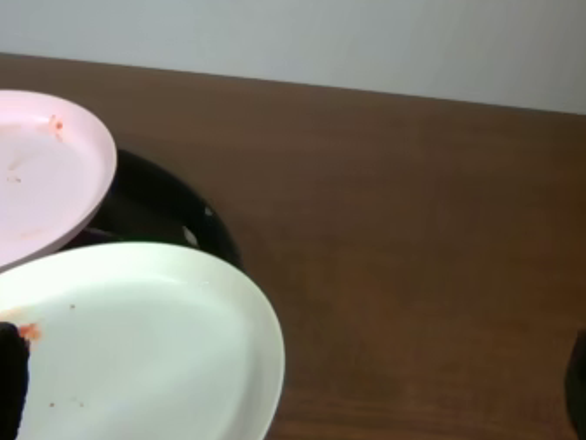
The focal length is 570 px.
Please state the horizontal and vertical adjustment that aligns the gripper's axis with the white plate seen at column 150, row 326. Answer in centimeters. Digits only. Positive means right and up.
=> -7.6, -13.4
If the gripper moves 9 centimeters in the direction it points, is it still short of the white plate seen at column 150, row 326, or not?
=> yes
